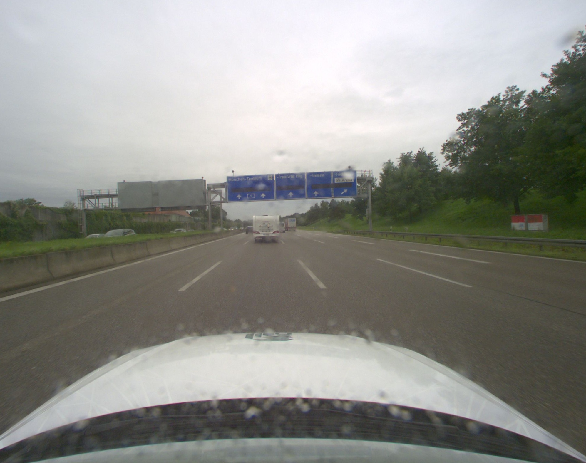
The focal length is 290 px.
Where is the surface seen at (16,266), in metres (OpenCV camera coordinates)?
(-7.25, 0.92, 6.77)

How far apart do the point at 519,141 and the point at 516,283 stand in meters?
26.0

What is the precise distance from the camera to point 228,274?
8990 millimetres

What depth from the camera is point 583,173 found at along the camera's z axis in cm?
1907

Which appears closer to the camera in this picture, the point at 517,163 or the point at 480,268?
the point at 480,268

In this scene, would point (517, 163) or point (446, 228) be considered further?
point (446, 228)

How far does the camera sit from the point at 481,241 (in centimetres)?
1899

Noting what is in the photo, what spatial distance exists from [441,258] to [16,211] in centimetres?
5152

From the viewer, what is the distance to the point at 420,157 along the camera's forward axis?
5648 cm

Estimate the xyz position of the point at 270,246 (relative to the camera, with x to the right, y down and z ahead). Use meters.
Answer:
(-1.81, 1.11, 21.02)

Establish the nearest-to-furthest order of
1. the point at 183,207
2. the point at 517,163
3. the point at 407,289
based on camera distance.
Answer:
the point at 407,289, the point at 517,163, the point at 183,207

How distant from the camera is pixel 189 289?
22.2 feet

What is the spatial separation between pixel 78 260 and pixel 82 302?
193 inches

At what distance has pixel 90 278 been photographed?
26.6ft

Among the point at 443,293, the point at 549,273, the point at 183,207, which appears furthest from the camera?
the point at 183,207

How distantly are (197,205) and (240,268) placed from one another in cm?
4585

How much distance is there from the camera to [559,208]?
30.0 m

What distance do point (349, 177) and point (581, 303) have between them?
3649 centimetres

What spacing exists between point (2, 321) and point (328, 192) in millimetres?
38831

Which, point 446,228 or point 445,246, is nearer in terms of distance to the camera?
point 445,246

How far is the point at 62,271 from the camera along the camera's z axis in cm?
832

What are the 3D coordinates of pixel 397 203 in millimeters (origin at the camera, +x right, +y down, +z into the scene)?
(18608, -5140, 53950)

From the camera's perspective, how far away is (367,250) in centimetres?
1733
